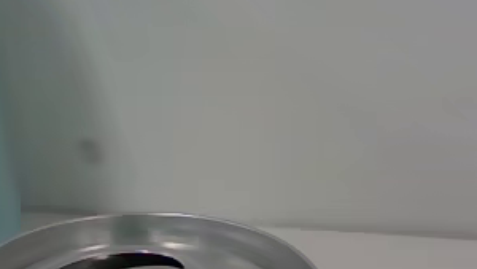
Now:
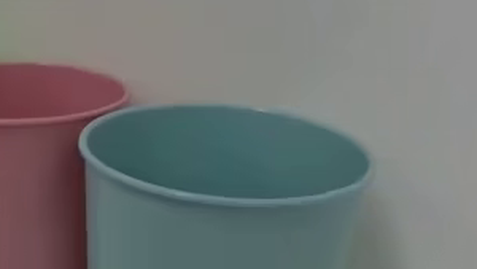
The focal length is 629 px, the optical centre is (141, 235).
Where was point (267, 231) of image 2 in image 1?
out of view
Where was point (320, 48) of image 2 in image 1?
out of view
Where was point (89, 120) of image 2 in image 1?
out of view
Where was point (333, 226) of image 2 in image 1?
out of view
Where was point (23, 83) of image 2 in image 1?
out of view
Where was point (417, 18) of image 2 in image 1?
out of view
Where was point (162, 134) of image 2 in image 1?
out of view
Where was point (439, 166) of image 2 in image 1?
out of view
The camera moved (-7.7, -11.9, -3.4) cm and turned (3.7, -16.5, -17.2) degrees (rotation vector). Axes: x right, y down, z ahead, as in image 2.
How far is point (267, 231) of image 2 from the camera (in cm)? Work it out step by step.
In image 1: out of view, so can't triangulate
Depth by eye ≈ 28.8 cm
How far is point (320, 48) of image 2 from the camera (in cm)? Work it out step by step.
In image 1: out of view, so can't triangulate
Depth by eye ≈ 40.2 cm
